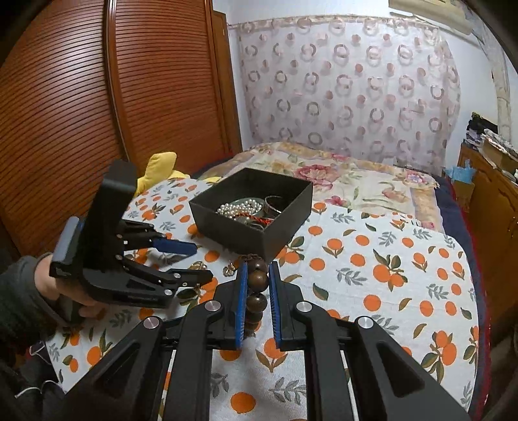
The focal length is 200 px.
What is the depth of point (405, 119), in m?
1.31
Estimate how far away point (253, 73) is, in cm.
177.7
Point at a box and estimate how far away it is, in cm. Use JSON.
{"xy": [242, 239], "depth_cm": 22.9}
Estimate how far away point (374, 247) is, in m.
0.23
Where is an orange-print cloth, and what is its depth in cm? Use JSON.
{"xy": [355, 263], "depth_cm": 21.9}
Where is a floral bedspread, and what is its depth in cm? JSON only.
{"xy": [344, 181], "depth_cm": 97.1}
